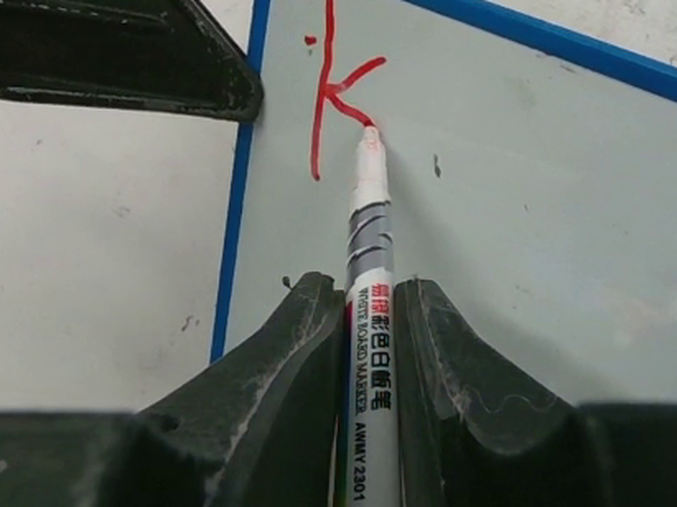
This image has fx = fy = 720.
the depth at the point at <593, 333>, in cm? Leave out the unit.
16.6
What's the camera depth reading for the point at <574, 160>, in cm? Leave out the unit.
15.6
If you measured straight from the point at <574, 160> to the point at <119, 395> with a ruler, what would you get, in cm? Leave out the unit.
26.4
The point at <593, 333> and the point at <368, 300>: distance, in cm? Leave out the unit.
6.2
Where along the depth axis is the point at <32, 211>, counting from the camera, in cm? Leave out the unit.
41.6
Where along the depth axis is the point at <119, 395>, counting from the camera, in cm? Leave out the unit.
35.0
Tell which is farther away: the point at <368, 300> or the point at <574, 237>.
point at <574, 237>
